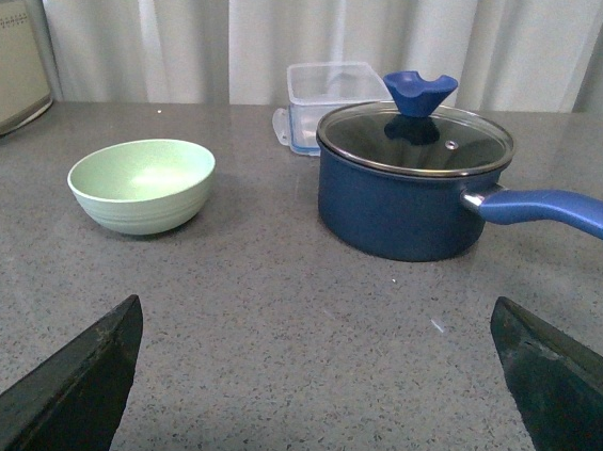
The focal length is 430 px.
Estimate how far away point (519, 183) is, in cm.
50.3
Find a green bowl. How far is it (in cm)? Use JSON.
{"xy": [141, 188], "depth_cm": 45.2}
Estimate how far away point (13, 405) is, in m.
0.065
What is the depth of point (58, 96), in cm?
76.6
